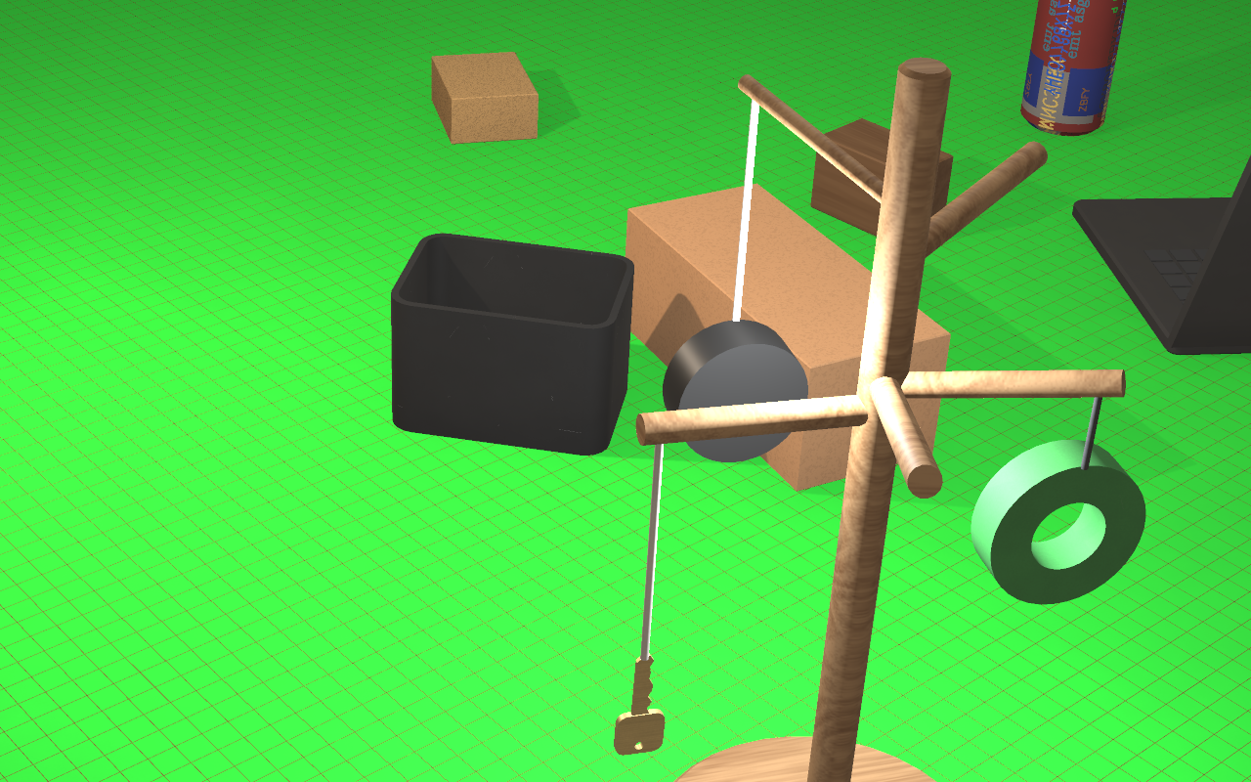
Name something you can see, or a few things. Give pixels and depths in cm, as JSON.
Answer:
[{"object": "cap", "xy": [733, 379], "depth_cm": 87.0}]

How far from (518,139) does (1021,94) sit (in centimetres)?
44.4

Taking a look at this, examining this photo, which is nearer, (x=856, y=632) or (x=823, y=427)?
(x=823, y=427)

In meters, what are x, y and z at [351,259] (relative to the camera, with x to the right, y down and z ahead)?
(-0.191, -0.092, 1.427)

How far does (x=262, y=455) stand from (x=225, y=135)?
45.5 centimetres

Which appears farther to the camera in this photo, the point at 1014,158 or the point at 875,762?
the point at 875,762

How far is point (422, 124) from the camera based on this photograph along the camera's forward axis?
5.334 ft

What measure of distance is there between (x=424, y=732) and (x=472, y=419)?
26.7 cm

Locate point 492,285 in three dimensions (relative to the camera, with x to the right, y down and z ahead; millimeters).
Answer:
(-84, -66, 1286)

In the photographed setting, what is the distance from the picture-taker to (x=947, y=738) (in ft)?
3.369

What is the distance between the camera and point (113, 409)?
1.248 m

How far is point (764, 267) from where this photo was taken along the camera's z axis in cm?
126.4

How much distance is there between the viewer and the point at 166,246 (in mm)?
1430

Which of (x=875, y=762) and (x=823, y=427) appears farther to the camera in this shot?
(x=875, y=762)

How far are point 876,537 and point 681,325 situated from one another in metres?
0.472

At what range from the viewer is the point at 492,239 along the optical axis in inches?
50.11

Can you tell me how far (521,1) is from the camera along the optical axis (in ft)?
6.124

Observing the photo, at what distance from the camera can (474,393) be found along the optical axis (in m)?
1.220
